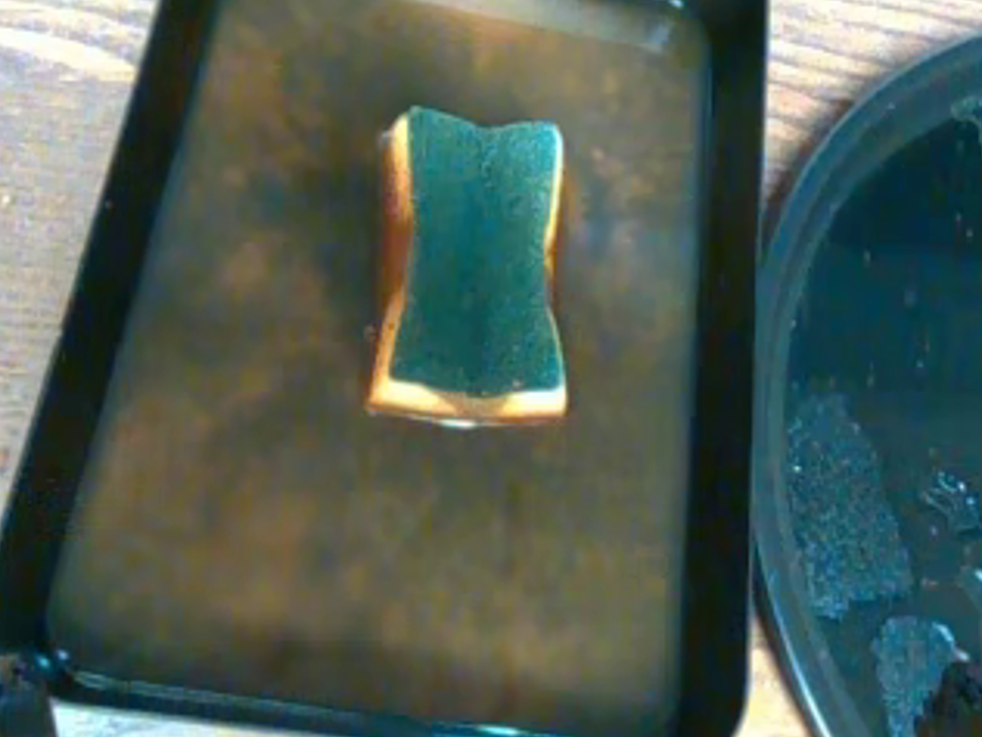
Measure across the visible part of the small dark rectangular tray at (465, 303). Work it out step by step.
True span ≈ 18.7 cm
Endpoints: (84, 252), (749, 342)
Span in the image = √((749 − 84)² + (342 − 252)²) = 671 px
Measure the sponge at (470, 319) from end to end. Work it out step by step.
True span ≈ 8.9 cm
Endpoints: (464, 425), (482, 130)
Span in the image = √((482 − 464)² + (425 − 130)²) = 296 px
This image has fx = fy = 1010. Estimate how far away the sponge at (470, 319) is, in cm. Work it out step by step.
Distance = focal length × true span / span in the image = 1010 × 8.9 / 296 = 30.4 cm
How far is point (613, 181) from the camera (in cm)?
33.8
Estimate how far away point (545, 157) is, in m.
0.304
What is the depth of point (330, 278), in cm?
31.0
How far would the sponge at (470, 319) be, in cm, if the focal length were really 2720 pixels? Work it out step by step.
Distance = focal length × true span / span in the image = 2720 × 8.9 / 296 = 81.8 cm
